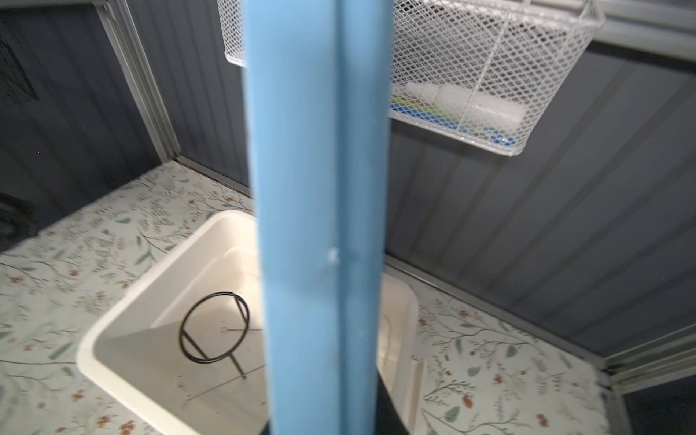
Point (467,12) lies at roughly 0.213 m from the camera.
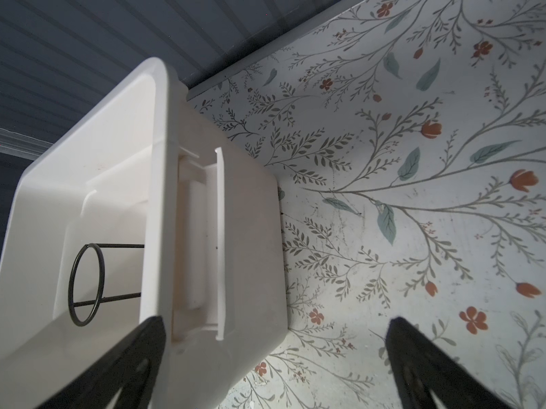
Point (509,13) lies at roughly 0.188 m from the camera.
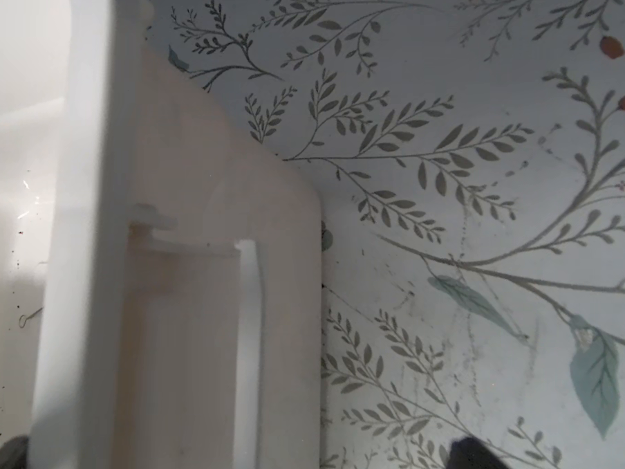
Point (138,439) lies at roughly 0.099 m from the camera.
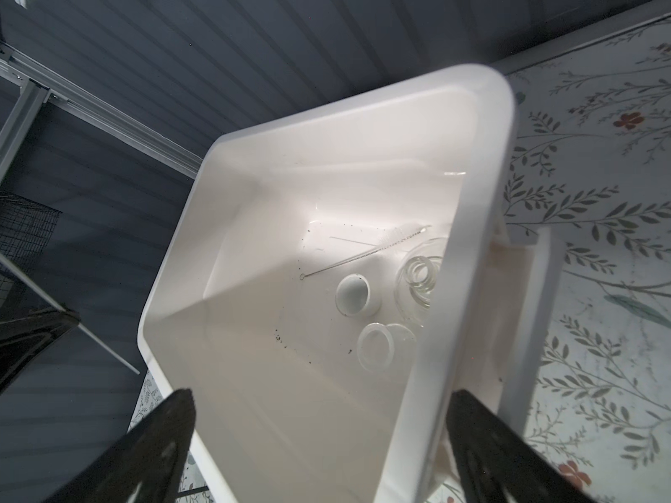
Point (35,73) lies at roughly 0.519 m from the camera.
